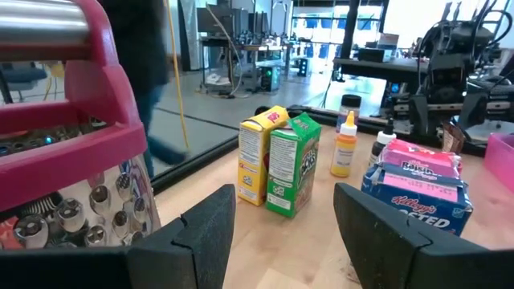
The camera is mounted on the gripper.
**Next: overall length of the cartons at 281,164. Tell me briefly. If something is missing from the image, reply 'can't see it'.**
The maximum extent of the cartons at 281,164 is roughly 136 mm.

